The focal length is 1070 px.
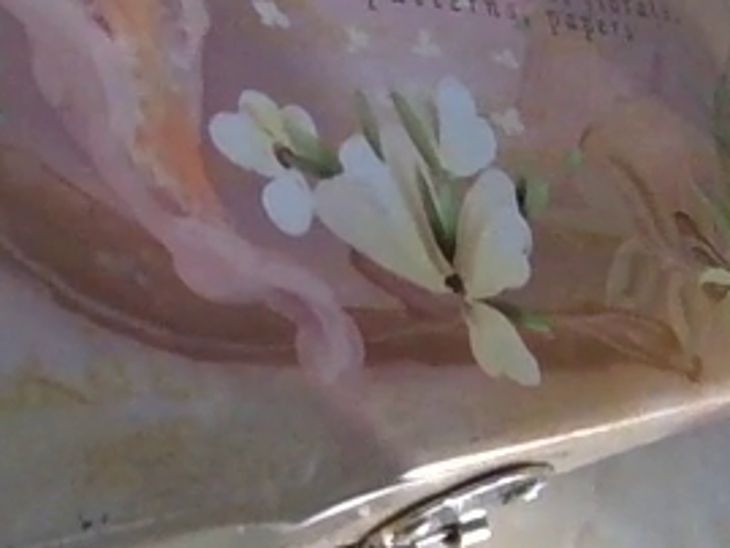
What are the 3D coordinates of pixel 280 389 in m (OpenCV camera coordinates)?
(-0.006, 0.009, 0.079)

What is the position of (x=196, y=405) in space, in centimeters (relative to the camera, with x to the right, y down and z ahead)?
(-1.2, 0.9, 7.3)

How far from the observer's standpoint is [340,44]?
9.8 centimetres

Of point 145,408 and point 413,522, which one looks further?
point 413,522

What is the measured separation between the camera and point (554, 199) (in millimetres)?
112

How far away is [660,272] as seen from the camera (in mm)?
120

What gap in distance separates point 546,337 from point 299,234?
29 mm

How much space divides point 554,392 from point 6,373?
0.175 ft

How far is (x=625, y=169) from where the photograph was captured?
0.124 meters

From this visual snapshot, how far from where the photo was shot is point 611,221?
0.383 feet

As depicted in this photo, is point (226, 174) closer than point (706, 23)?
Yes

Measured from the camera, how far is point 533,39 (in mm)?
121

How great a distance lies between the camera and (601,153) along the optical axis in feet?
0.398

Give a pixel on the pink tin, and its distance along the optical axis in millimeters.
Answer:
(109, 55), 79 millimeters

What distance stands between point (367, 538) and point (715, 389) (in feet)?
0.147

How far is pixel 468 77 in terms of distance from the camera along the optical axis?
0.361 ft

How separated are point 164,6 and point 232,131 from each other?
1.1cm
